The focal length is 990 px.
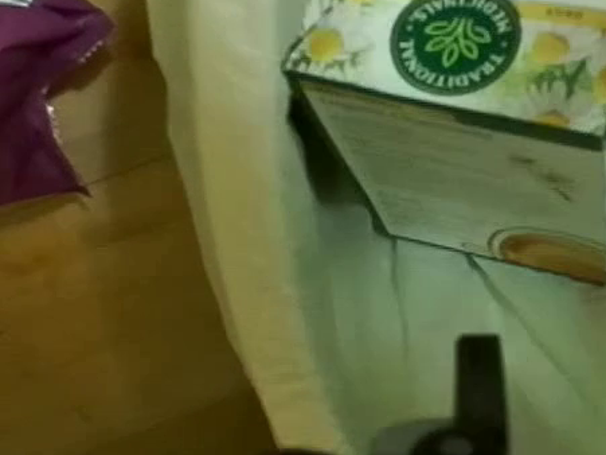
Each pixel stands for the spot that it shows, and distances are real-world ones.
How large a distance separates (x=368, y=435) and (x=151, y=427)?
9.68 inches

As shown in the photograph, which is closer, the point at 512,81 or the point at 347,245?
the point at 512,81

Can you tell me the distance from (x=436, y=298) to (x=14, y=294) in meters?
0.20

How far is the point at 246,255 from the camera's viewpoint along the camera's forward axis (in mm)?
188

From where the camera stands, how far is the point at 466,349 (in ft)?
0.51

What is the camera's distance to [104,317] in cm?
43.0

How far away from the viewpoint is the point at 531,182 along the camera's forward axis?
9.74 inches

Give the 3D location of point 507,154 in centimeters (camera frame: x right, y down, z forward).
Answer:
(5.0, -1.8, 23.6)

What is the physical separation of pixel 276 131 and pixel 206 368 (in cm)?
28.8

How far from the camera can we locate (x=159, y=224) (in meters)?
0.41

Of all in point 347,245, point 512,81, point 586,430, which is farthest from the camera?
point 347,245

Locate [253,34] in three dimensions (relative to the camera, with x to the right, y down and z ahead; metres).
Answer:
(-0.008, -0.031, 0.167)

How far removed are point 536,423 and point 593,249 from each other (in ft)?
0.19

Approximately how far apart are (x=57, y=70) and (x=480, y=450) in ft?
0.86

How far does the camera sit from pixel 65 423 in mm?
451

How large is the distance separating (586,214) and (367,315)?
0.221ft

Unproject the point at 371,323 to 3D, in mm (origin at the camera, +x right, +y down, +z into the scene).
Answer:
(20, 27, 277)

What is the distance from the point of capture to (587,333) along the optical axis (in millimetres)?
281

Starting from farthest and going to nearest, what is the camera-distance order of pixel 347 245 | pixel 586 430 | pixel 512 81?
1. pixel 347 245
2. pixel 586 430
3. pixel 512 81

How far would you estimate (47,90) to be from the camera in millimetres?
389

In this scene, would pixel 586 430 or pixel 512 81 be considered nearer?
pixel 512 81

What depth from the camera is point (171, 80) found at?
18.6 centimetres
